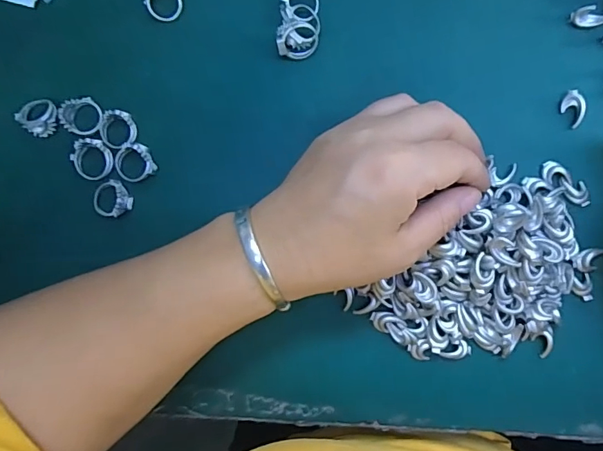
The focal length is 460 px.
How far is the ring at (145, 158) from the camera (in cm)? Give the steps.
Edge pixels: (116, 172), (150, 154)
Physical size: about 2.3 cm
Size in pixels = sqrt((150 - 116)^2 + (172 - 154)^2) = 38 px
Depth = focal length * physical size / size in pixels = 460 * 2.3 / 38 = 27.8 cm
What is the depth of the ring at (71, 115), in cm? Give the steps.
Edge pixels: (58, 116), (103, 116)
Physical size: about 2.6 cm
Size in pixels = 103 - 58 = 45 px
Depth = focal length * physical size / size in pixels = 460 * 2.6 / 45 = 26.6 cm
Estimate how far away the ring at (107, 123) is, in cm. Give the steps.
Edge pixels: (118, 109), (118, 149)
Physical size: about 2.3 cm
Size in pixels = 149 - 109 = 40 px
Depth = focal length * physical size / size in pixels = 460 * 2.3 / 40 = 26.4 cm
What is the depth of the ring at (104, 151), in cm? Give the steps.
Edge pixels: (70, 159), (113, 159)
Physical size: about 2.5 cm
Size in pixels = 113 - 70 = 43 px
Depth = focal length * physical size / size in pixels = 460 * 2.5 / 43 = 26.7 cm
